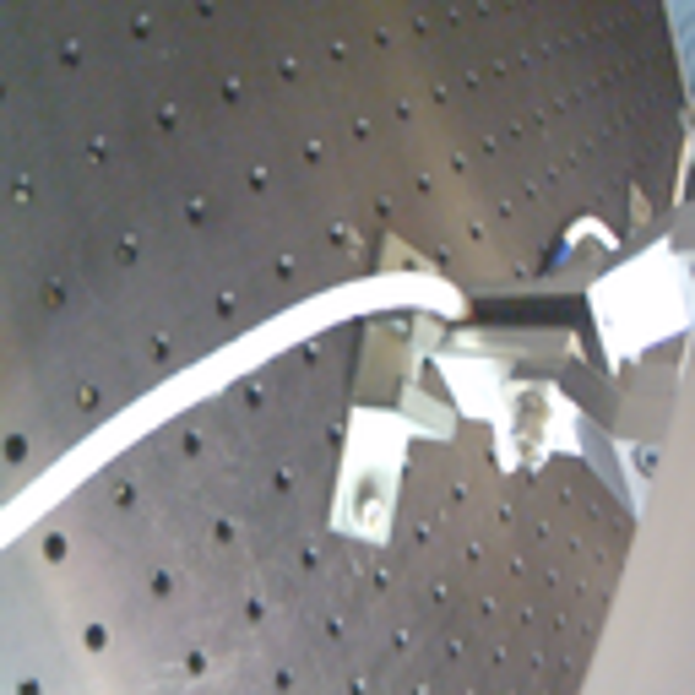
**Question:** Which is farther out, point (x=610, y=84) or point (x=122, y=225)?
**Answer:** I'd go with point (x=610, y=84).

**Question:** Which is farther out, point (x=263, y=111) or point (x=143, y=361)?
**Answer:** I'd go with point (x=263, y=111).

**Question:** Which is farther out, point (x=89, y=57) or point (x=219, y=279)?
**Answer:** I'd go with point (x=219, y=279).

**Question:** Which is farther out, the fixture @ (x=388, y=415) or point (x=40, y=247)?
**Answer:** I'd go with the fixture @ (x=388, y=415).

